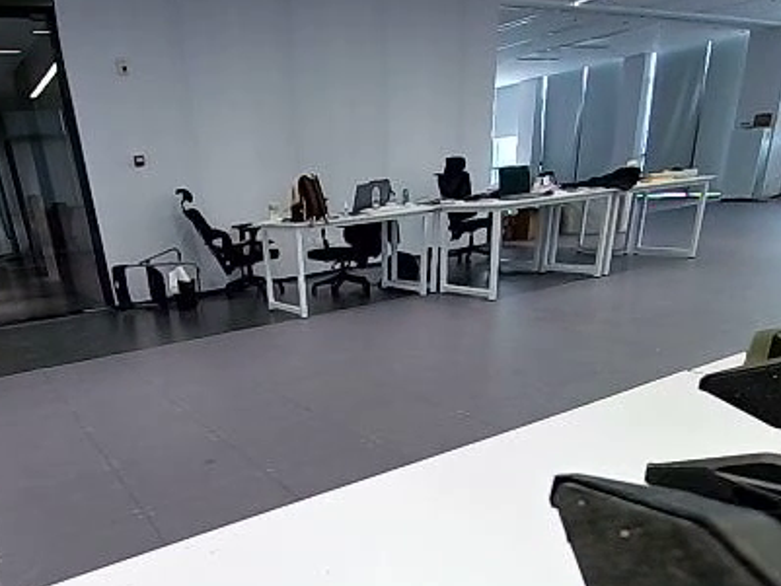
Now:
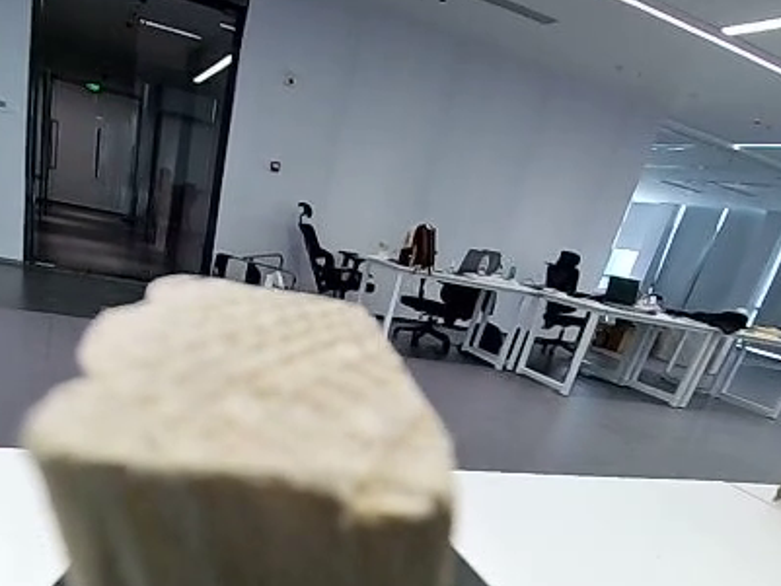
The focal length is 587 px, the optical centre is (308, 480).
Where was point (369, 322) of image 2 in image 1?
moved
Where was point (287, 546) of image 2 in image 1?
moved
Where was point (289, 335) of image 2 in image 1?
moved
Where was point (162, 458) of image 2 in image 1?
moved
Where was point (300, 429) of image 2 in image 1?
moved
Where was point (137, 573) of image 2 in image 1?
moved
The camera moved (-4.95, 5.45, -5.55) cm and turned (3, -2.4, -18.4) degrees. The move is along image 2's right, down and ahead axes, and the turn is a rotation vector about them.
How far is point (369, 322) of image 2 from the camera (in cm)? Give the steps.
Match in image 1: it moved, so can't triangulate
Depth by eye ≈ 7.2 cm
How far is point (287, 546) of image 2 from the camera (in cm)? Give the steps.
Match in image 1: it moved, so can't triangulate
Depth by eye ≈ 4.9 cm
